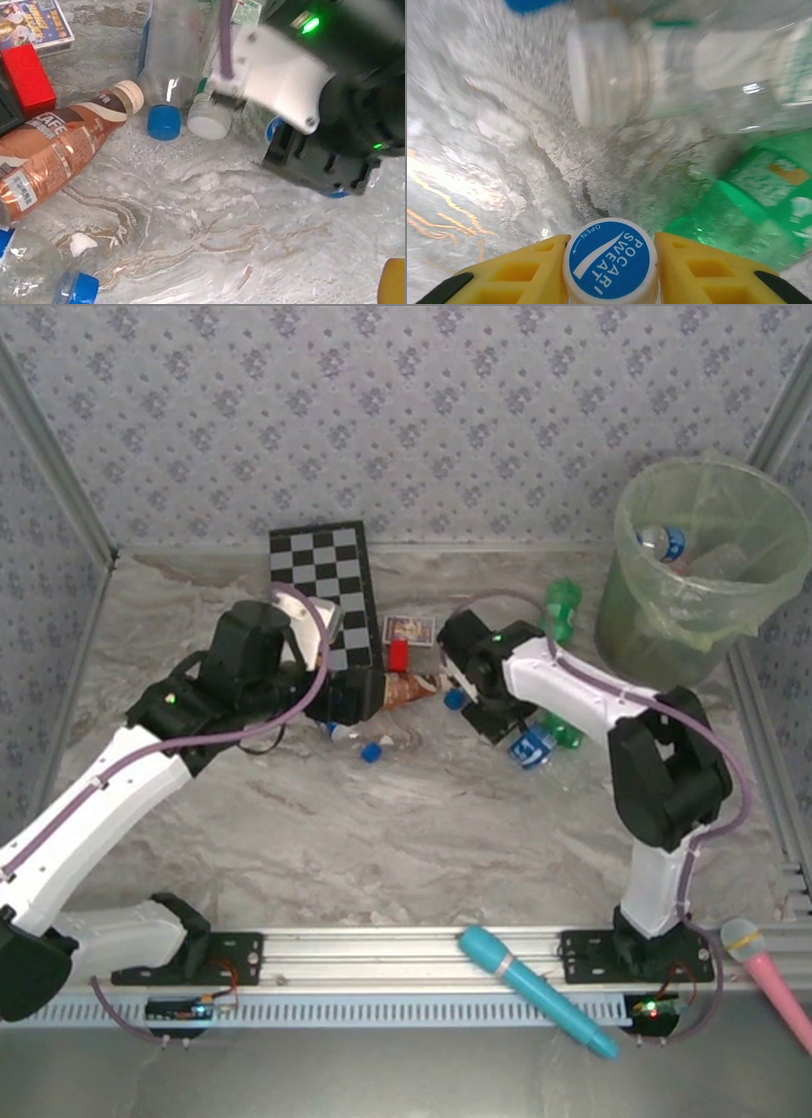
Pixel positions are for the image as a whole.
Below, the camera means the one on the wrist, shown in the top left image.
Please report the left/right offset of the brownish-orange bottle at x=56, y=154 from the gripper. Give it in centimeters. Should be 8.3 centimeters to the left.
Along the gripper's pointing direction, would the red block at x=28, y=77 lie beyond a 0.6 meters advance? no
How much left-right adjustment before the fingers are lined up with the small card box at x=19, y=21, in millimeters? My estimate is 141 millimeters to the left.
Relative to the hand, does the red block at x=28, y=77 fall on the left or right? Left, I think.
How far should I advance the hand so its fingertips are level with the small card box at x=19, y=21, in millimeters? Around 331 millimeters to go.
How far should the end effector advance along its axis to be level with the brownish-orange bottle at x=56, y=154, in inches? 8.0 inches forward.
